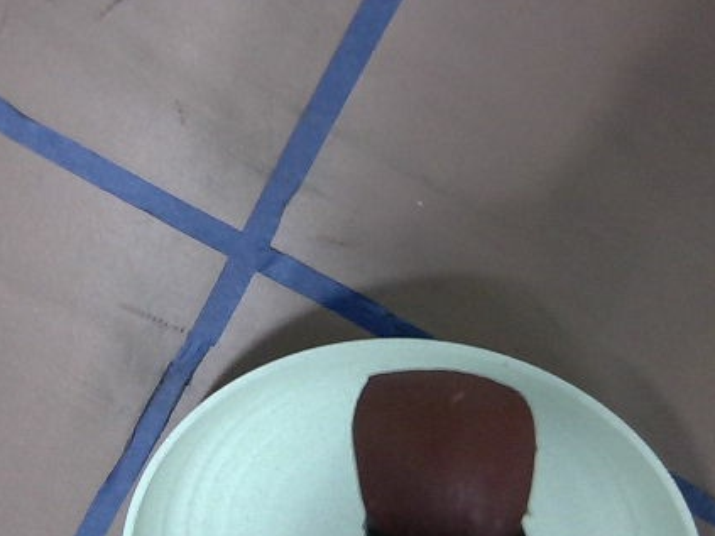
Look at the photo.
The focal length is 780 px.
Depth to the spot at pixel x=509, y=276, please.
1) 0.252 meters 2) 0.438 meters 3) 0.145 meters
1)
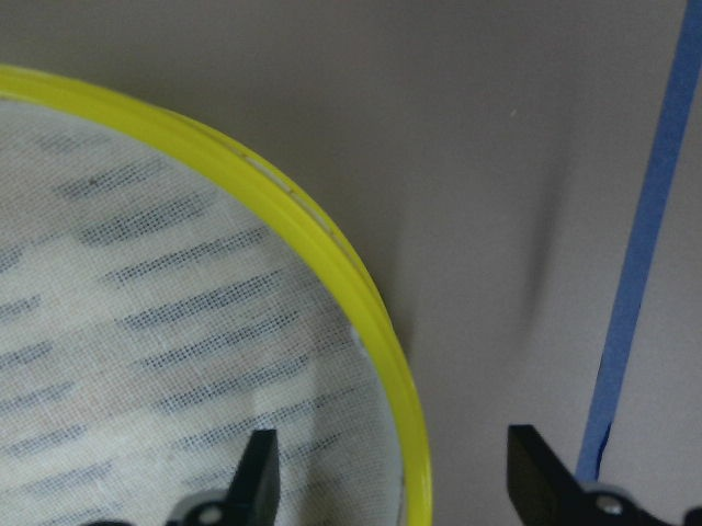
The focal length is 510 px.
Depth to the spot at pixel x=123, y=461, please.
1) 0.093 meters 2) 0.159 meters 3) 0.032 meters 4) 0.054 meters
2)
